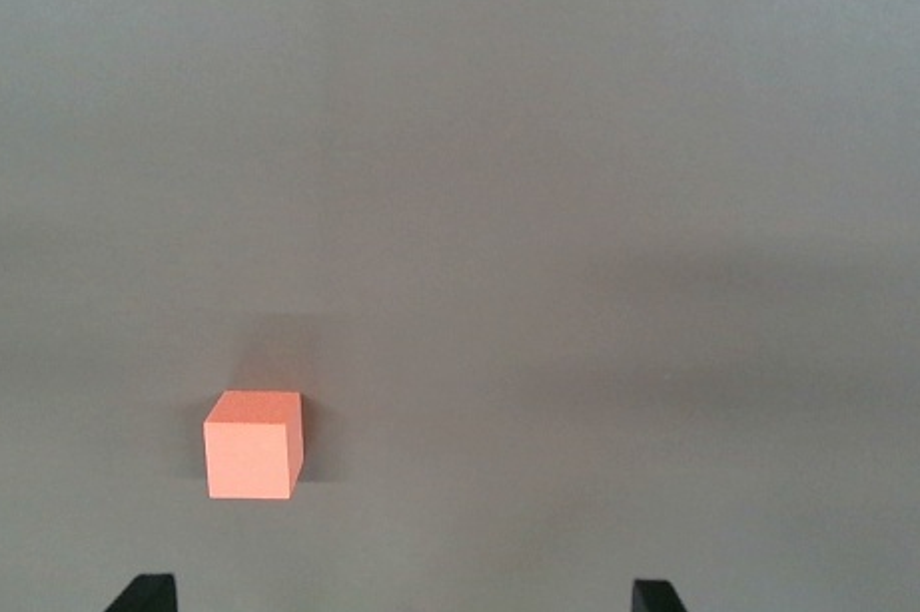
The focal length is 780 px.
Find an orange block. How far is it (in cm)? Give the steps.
Pixel: (250, 427)
Edges: (253, 391), (253, 497)
Size in the image = 497 - 391 = 106 px
Actual size: about 8.2 cm
Depth = focal length * actual size / size in the image = 780 * 8.2 / 106 = 60.3 cm
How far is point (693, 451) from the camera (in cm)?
64.4
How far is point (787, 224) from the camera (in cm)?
58.3
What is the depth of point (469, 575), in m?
0.677
